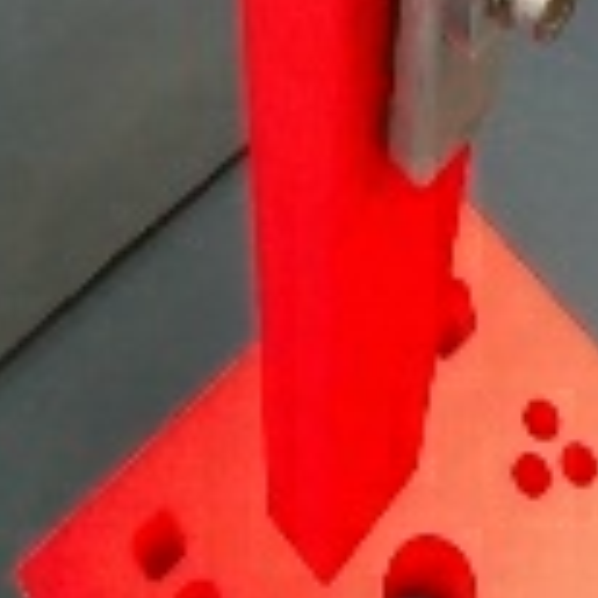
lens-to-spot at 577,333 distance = 391 mm
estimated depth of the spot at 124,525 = 357 mm
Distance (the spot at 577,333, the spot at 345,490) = 205 mm
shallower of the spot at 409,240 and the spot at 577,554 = The spot at 409,240
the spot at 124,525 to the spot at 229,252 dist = 144 mm
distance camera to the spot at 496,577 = 347 mm
